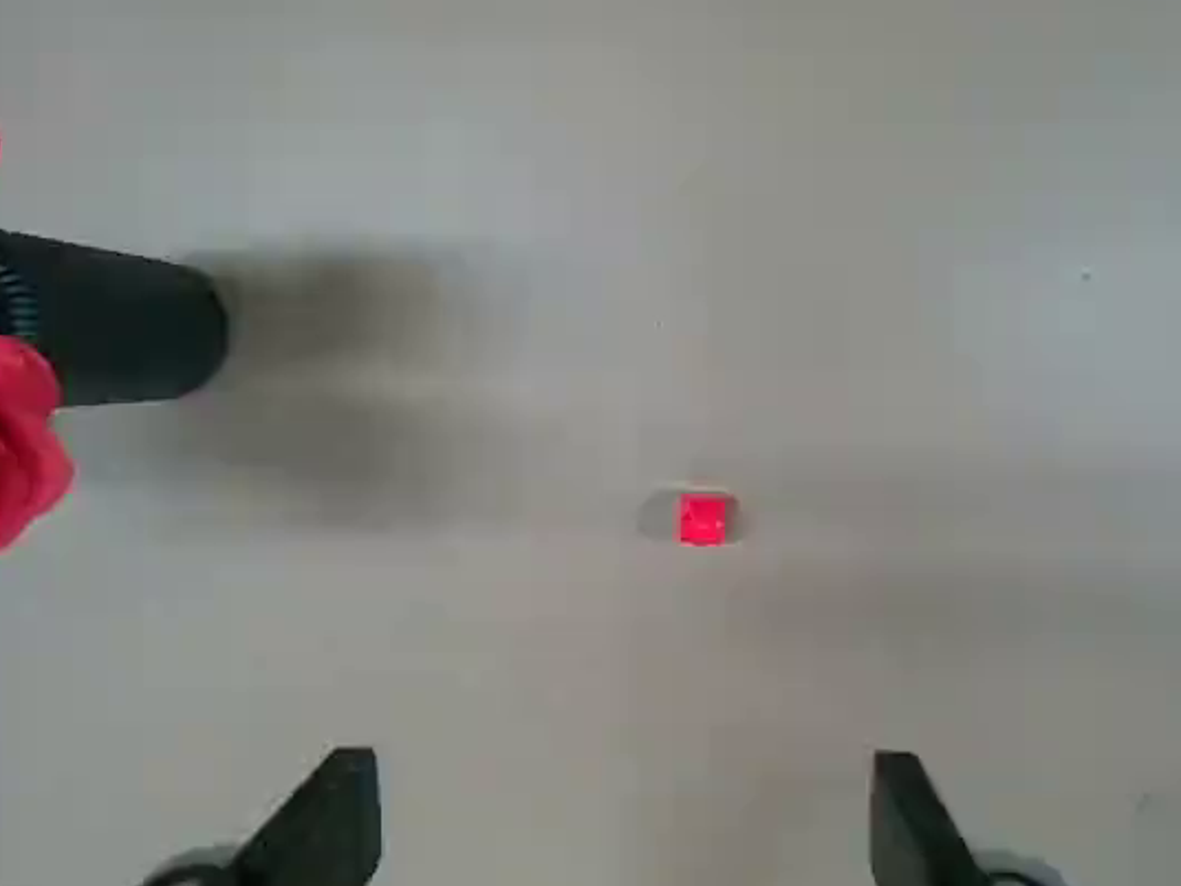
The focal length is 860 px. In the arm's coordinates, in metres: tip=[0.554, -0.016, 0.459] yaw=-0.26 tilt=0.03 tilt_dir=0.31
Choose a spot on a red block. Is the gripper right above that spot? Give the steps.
Red block: at (703, 521)
Spot straight below the gripper: (661, 486)
Error right in the image ≈ 0.029 m
Error up in the image ≈ -0.021 m
Image right, in the arm's axes = (cos(yaw), sin(yaw)) = (cos(-0.26), sin(-0.26)) = (0.966, -0.257)
Image up, in the arm's axes = (-sin(yaw), cos(yaw)) = (0.257, 0.966)
Move = error right × image right + error up × image up = 0.029 × (0.966, -0.257) + (-0.021) × (0.257, 0.966) = (0.023, -0.028) m
New position = tip + move = (0.554, -0.016) + (0.023, -0.028) = (0.577, -0.044) m
Length of the move = √(0.023² + (-0.028)²) = 0.036 m
Lined up (within 0.02 m)? 0.036 ≥ 0.02, so no
